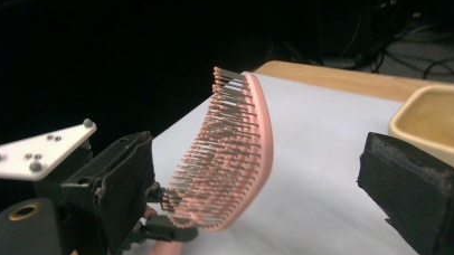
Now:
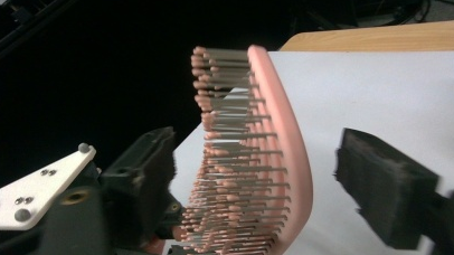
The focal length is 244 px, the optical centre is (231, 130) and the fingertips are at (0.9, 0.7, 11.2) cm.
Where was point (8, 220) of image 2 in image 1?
[19, 170]
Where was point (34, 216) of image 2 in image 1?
[44, 170]
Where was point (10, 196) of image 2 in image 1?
[18, 151]
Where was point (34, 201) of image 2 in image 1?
[43, 158]
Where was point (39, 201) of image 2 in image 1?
[47, 159]
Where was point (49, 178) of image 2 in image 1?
[55, 143]
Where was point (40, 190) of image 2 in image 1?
[47, 151]
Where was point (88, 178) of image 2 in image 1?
[86, 151]
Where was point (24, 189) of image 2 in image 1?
[31, 148]
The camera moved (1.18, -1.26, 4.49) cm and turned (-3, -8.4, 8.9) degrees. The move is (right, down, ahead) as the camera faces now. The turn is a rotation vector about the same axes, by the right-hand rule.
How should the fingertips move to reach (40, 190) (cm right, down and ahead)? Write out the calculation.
Same point in image 1: (47, 151)
Lens distortion: small
Without the rotation = (47, 151) rotated by (3, 8.4, -8.9) degrees = (102, 160)
Disparity in x = 102 - 40 = 62 px
Pixels from centre = 102 - 231 = -129 px
Depth = (focal length * move right - pixels from centre * move ahead) / disparity = (244 * 1.18 - (-129) * 4.49) / 62 = (287.92 - (-579.21)) / 62 = 867.13 / 62 = 14.0 cm
Right of the camera = (x - centre x) * depth / focal length = (40 - 231) * 14.0 / 244 = -11.0 cm
Down from the camera = (y - centre y) * depth / focal length = (190 - 130) * 14.0 / 244 = 3.4 cm
From the fingertips = (right, down, depth) - fingertips = (-11.0, 3.4, 14.0) - (0.9, 0.7, 11.2) = (-11.9, 2.7, 2.8) cm
Between the fingers? no
